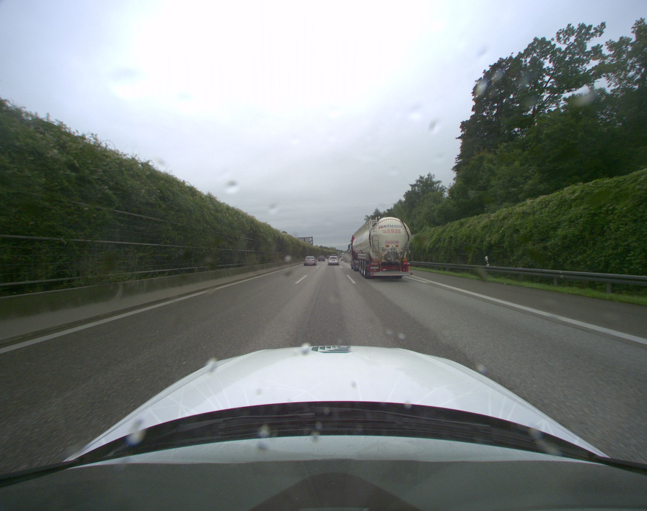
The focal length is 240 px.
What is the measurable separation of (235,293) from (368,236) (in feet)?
26.5

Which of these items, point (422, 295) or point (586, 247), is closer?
point (422, 295)

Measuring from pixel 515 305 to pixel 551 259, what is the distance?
8313 millimetres

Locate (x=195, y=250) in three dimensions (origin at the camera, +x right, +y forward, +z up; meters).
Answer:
(-6.60, 12.01, 0.17)

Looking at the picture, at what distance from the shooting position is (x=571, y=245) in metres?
11.3

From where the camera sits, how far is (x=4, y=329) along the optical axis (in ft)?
14.5

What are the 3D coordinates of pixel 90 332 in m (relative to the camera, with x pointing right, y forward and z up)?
(-5.00, 5.10, -1.63)

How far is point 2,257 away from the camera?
16.8 ft

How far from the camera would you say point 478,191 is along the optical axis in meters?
20.6

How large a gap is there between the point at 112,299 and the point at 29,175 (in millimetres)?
3334

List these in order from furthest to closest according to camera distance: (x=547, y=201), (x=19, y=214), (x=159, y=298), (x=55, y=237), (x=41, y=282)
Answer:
(x=547, y=201)
(x=159, y=298)
(x=55, y=237)
(x=41, y=282)
(x=19, y=214)

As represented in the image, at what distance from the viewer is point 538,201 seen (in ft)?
42.1

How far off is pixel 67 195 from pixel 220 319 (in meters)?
5.15

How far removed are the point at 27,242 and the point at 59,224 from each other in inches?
27.7

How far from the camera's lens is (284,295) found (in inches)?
370

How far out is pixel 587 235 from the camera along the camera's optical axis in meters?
10.3

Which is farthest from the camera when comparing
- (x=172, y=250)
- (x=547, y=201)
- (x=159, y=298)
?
(x=547, y=201)

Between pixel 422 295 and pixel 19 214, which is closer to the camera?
pixel 19 214

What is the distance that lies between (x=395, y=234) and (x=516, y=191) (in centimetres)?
1061

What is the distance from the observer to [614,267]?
31.1 ft

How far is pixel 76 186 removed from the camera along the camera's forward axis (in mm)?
6219

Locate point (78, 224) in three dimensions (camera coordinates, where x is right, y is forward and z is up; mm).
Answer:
(-6872, 6658, 815)

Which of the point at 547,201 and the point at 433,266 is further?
the point at 433,266
